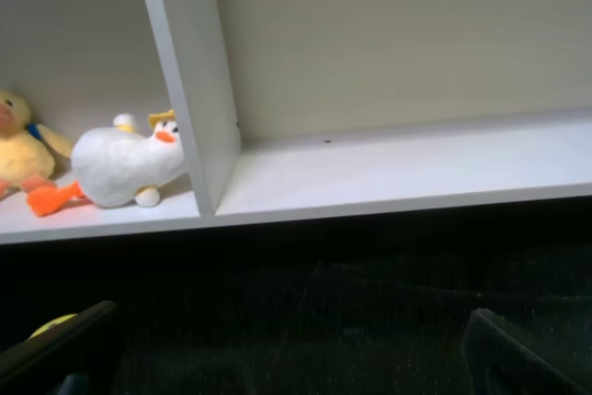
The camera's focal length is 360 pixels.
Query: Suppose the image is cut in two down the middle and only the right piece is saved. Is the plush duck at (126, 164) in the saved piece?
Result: no
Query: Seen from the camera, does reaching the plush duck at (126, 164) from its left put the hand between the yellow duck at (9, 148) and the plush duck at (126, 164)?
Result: yes
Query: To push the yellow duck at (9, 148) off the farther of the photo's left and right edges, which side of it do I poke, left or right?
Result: left
